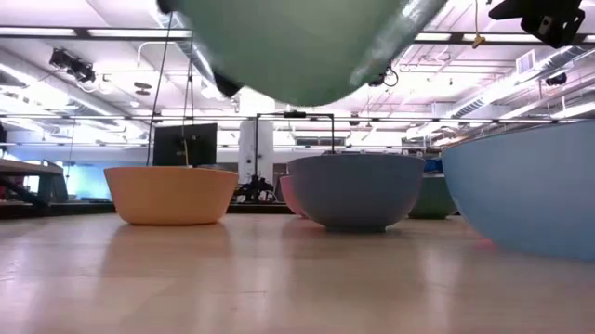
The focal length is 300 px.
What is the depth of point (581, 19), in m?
0.305
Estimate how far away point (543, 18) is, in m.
0.333
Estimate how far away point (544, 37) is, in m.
0.342
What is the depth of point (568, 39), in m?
0.324
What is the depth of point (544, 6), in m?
0.283
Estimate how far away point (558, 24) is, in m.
0.334
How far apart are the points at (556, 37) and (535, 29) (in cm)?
2.3
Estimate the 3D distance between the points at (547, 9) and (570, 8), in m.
0.023
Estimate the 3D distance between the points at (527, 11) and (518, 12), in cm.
0.9
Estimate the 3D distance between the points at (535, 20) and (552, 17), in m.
0.055
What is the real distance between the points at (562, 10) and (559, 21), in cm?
1.8
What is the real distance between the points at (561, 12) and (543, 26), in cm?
5.3
